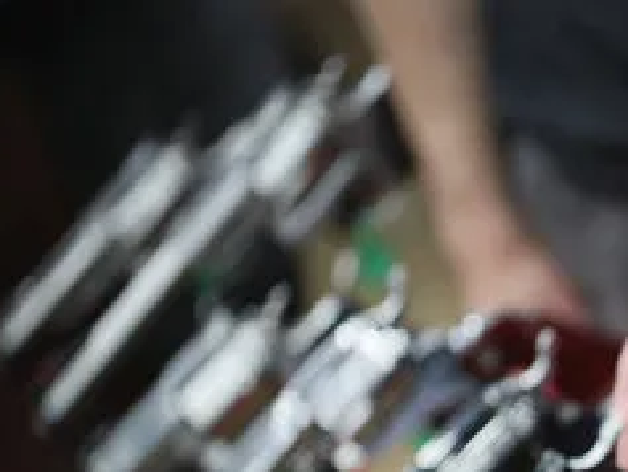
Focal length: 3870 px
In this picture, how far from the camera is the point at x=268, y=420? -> 2.05 metres
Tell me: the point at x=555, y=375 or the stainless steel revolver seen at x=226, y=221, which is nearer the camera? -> the point at x=555, y=375
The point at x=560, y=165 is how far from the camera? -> 2.11 metres
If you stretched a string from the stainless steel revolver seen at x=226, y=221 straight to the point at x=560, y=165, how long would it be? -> 0.28 metres
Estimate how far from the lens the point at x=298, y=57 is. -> 2.46 metres
